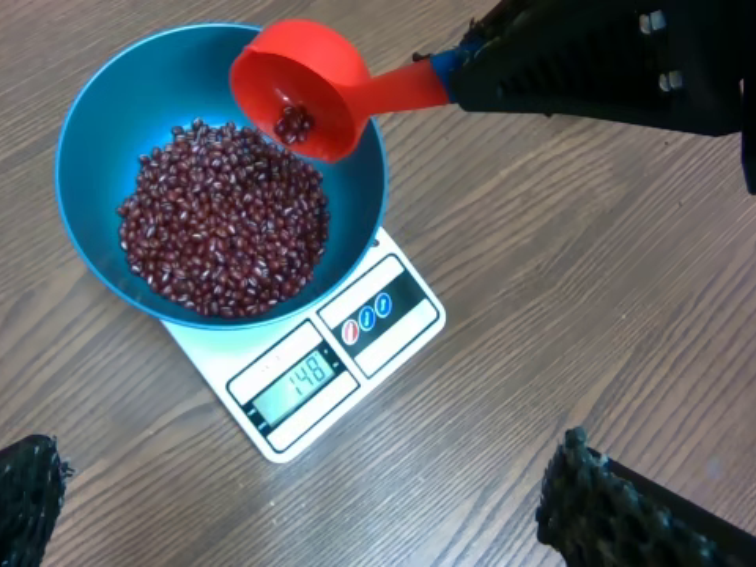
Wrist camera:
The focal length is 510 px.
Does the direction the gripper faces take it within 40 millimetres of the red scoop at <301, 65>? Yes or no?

No

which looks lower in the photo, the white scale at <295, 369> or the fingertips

The fingertips

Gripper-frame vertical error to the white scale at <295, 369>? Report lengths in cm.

Down by 11.7 centimetres

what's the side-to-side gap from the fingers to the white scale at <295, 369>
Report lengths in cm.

Left by 1.0 centimetres

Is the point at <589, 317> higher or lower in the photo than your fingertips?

Higher

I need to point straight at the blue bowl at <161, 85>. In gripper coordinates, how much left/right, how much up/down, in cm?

Left by 8.8 centimetres; up by 4.6 centimetres

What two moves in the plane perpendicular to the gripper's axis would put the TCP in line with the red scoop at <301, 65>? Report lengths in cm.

Left by 0.4 centimetres; up by 6.1 centimetres

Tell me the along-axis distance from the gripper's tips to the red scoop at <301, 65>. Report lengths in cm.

15.0 centimetres

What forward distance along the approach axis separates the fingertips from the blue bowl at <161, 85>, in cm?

24.6 centimetres

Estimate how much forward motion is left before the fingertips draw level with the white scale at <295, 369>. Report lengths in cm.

19.6 centimetres

